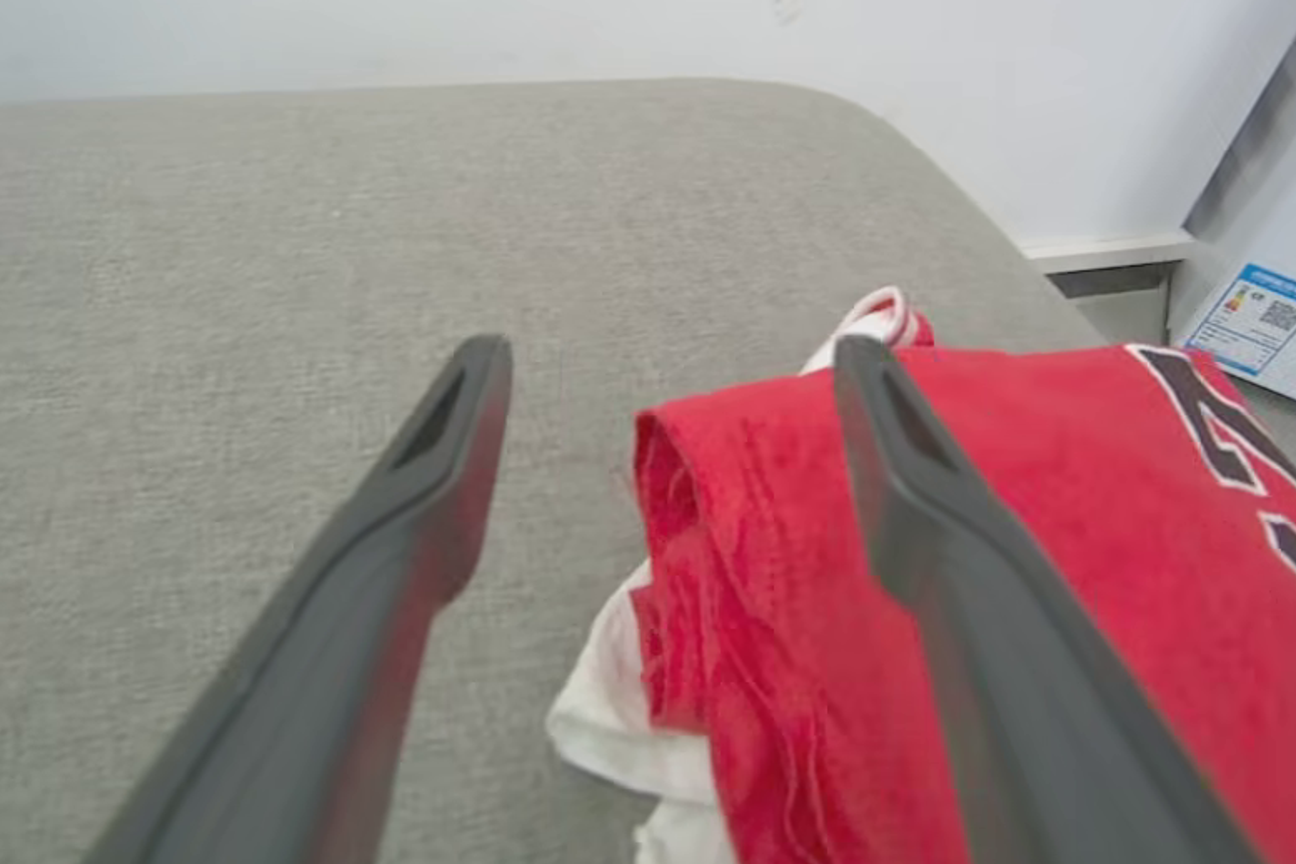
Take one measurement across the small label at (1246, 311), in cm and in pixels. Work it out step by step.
Real size ≈ 7.9 cm
Opposite edges: (1222, 291), (1285, 344)
Size in pixels = √((1285 - 1222)² + (344 - 291)²) = 82 px
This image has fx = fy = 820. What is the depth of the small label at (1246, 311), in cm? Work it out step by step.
Distance from the camera = focal length · real size / size in pixels = 820 · 7.9 / 82 = 79.0 cm
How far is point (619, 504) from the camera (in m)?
0.20
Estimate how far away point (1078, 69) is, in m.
0.68
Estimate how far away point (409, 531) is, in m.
0.08
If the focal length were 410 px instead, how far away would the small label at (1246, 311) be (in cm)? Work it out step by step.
Distance from the camera = focal length · real size / size in pixels = 410 · 7.9 / 82 = 39.5 cm
